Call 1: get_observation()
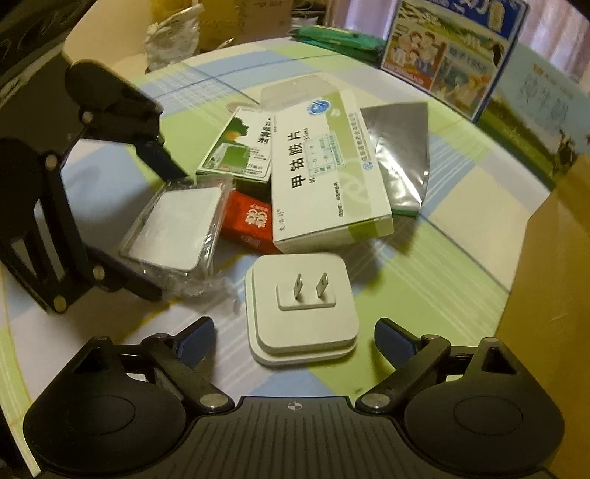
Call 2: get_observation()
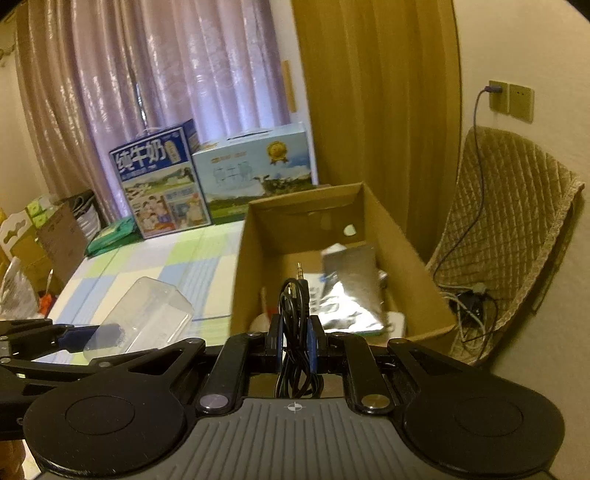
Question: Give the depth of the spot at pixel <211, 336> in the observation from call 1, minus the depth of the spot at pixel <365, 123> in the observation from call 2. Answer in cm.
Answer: -57.7

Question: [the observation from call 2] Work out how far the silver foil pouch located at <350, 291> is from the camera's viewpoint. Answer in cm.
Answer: 36.1

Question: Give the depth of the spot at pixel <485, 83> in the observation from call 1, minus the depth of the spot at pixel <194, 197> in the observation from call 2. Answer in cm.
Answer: -34.5

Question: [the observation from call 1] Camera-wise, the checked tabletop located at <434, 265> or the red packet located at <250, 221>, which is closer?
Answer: red packet

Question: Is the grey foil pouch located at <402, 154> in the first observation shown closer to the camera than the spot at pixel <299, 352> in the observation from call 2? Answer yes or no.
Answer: no

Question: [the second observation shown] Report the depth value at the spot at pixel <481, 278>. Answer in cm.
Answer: 67.1

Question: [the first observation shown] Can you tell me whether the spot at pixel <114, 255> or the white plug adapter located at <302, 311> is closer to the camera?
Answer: white plug adapter located at <302, 311>

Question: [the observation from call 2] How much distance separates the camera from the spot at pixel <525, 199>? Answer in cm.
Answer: 46.7

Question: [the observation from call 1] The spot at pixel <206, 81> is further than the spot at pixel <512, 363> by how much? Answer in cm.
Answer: 27.9

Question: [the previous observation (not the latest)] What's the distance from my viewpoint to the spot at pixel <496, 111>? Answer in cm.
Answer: 33.8

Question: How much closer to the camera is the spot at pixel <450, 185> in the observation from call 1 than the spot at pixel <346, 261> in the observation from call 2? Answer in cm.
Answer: 14.5

